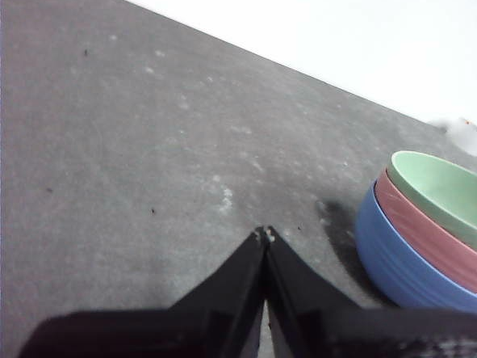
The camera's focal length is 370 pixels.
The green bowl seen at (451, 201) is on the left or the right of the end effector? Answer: I'd say right.
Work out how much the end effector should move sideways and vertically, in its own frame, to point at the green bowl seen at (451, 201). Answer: Move 201 millimetres to the right and 105 millimetres down.
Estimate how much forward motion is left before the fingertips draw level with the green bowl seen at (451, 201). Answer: About 243 millimetres, forward only.
